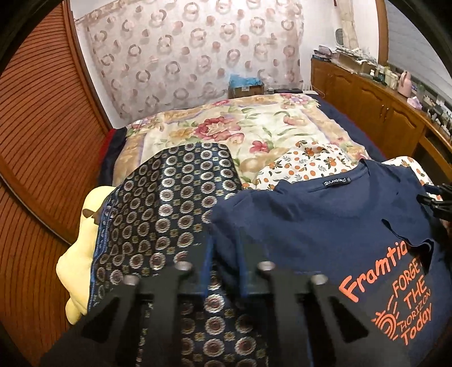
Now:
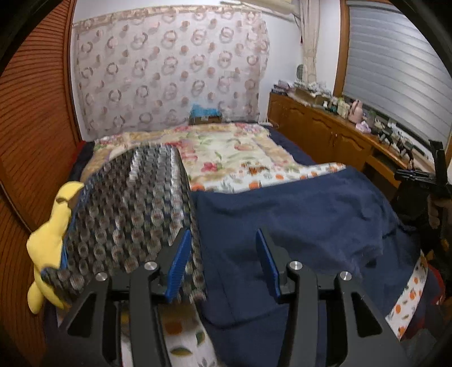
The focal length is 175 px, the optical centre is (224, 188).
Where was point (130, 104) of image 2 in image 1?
[162, 82]
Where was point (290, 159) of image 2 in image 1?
[346, 136]
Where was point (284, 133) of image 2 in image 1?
[332, 103]
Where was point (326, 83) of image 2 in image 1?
[370, 50]
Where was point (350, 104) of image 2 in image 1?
[398, 74]
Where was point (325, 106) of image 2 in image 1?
[373, 74]
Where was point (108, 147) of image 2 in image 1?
[141, 131]
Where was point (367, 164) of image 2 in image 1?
[419, 144]
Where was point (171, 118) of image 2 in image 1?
[208, 91]
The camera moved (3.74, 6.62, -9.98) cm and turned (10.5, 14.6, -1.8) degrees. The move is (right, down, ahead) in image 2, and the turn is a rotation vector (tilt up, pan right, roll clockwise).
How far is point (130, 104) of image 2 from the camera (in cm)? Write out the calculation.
Match in image 1: (162, 82)
Lens distortion: too large to triangulate
Estimated depth ~ 154.8 cm
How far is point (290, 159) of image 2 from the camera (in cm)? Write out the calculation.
Match in image 1: (346, 136)
Lens distortion: too large to triangulate
Estimated depth ~ 103.5 cm
